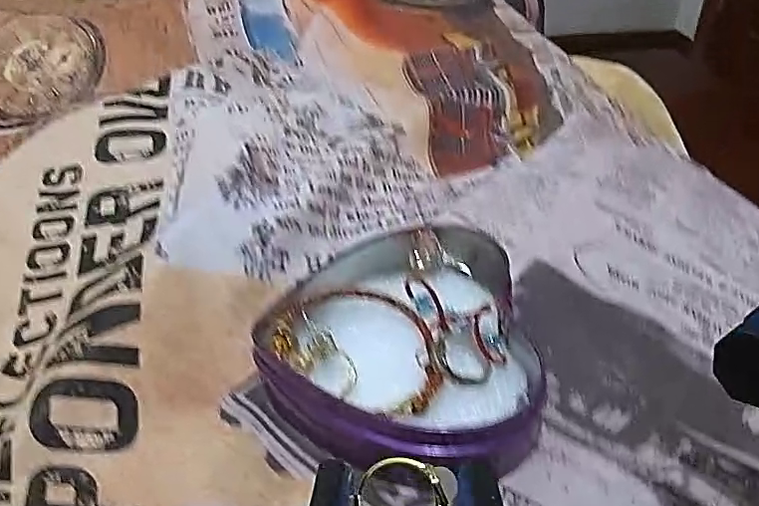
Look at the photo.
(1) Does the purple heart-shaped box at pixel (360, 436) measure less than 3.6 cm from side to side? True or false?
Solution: false
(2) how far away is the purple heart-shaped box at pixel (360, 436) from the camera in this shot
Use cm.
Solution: 19.0 cm
